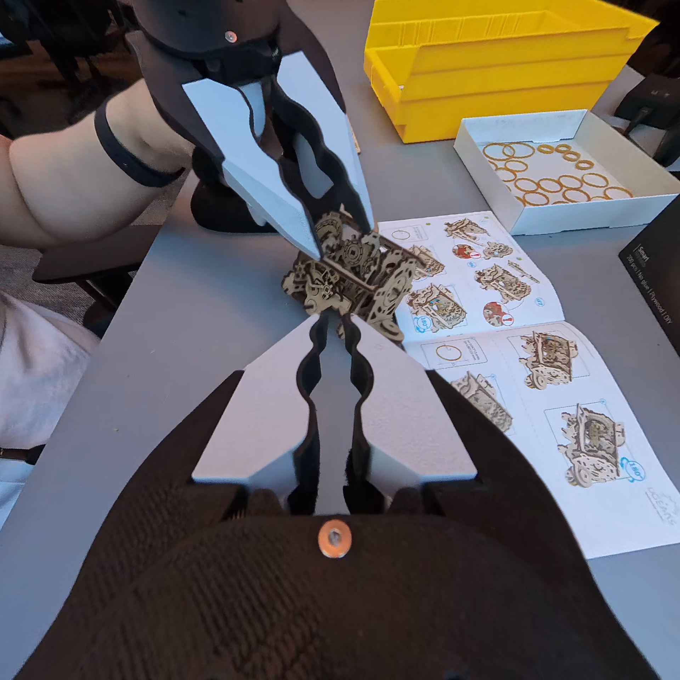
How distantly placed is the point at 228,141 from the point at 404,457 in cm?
16.2

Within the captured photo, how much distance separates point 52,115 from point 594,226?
322.2 cm

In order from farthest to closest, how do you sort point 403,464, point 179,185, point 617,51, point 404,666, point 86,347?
point 179,185 > point 617,51 > point 86,347 > point 403,464 > point 404,666

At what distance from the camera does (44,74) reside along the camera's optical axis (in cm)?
236.4

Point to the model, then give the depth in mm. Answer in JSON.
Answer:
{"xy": [353, 279], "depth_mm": 181}

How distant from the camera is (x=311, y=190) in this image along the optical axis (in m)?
0.205

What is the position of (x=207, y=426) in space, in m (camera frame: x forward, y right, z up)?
(0.076, -0.035, -0.023)

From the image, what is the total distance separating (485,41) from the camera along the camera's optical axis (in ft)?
1.018

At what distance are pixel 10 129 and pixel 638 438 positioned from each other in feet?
10.869

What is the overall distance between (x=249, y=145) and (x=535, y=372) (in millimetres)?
237

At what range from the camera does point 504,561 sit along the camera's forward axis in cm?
4.7

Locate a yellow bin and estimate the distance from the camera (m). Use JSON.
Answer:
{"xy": [497, 73], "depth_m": 0.339}

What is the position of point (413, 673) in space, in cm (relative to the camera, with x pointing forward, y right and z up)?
(3.7, 1.0, -4.3)

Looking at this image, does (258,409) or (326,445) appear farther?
(326,445)

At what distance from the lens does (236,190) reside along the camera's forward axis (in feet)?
0.494

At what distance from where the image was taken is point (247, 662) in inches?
1.50

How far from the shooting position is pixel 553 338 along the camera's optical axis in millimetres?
227

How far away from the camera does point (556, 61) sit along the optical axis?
0.338m

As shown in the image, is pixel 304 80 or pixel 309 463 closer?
pixel 309 463
